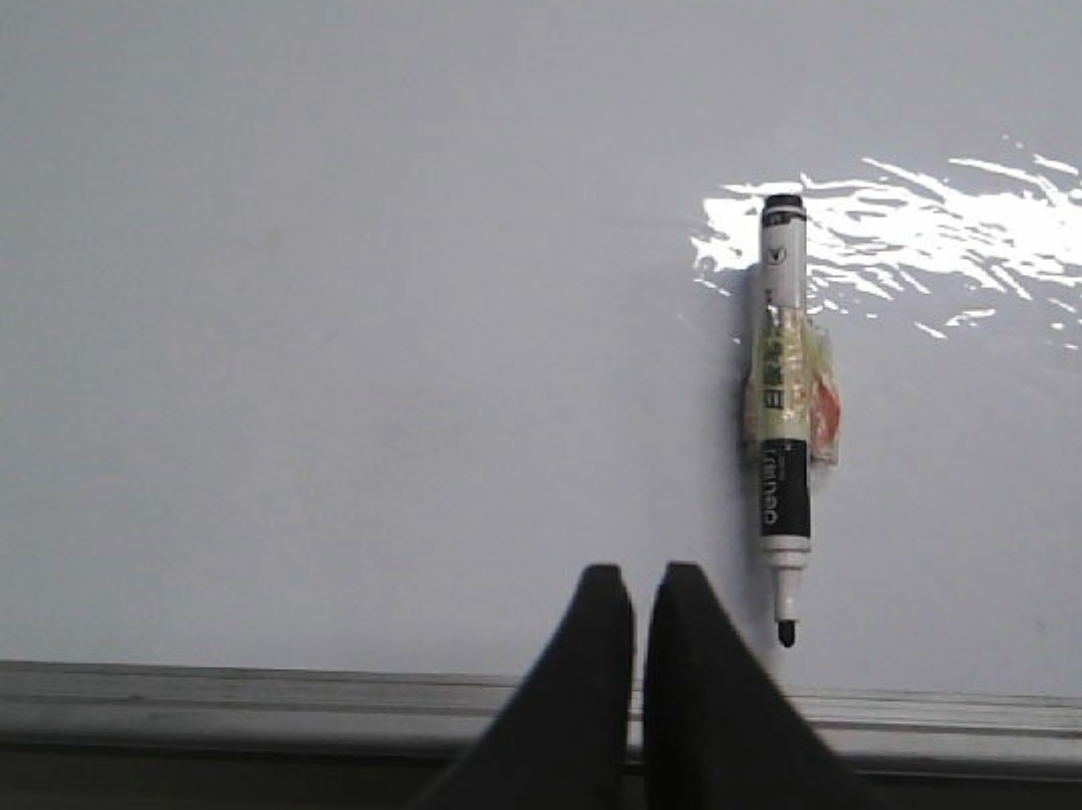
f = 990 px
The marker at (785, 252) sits 31 cm from the camera.
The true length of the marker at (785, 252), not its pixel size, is 14 cm.
